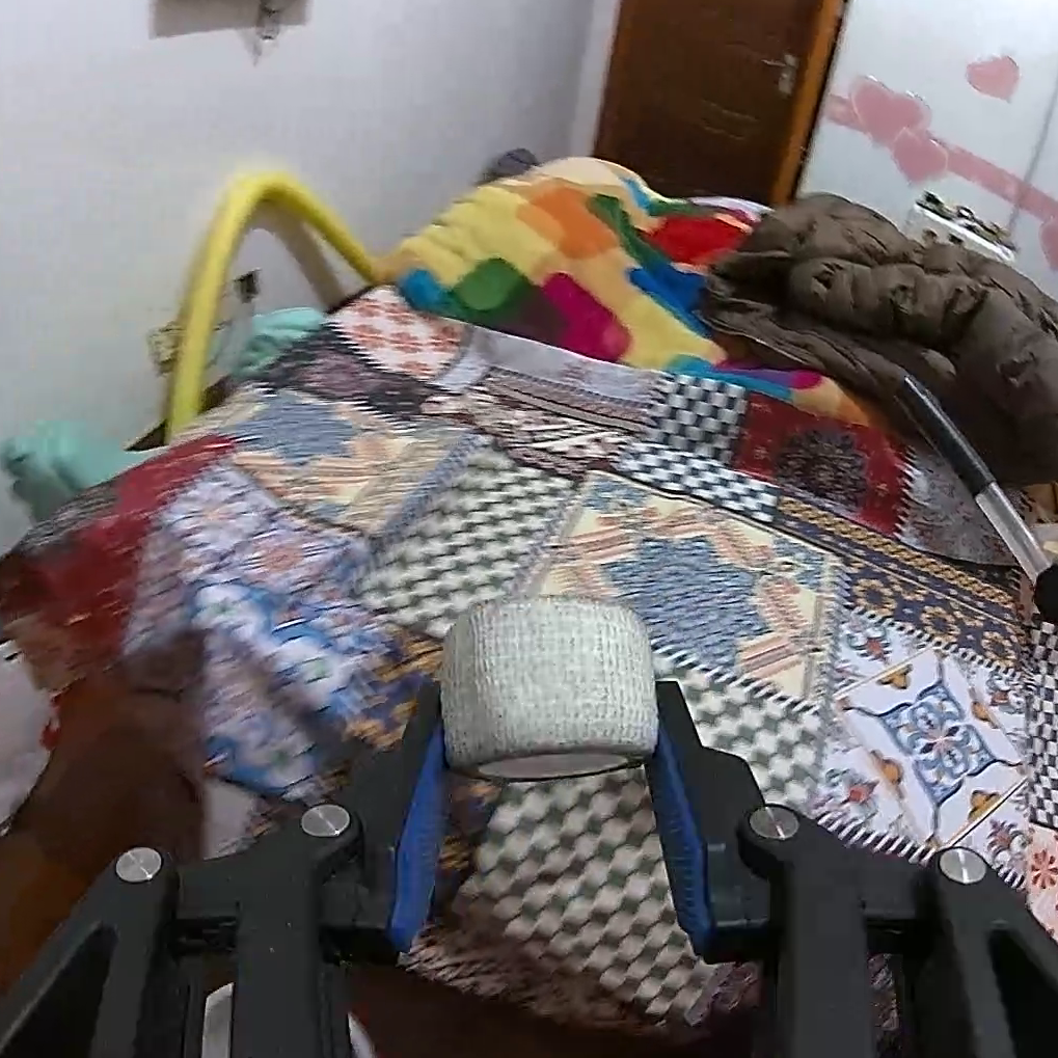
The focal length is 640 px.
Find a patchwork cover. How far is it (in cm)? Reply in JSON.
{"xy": [409, 469], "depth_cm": 51.8}
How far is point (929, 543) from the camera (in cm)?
61.1
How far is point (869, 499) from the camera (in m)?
0.640
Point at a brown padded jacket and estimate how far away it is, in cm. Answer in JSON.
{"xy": [853, 301], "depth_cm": 62.7}
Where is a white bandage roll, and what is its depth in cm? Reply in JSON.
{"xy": [548, 685], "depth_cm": 9.1}
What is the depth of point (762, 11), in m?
1.859
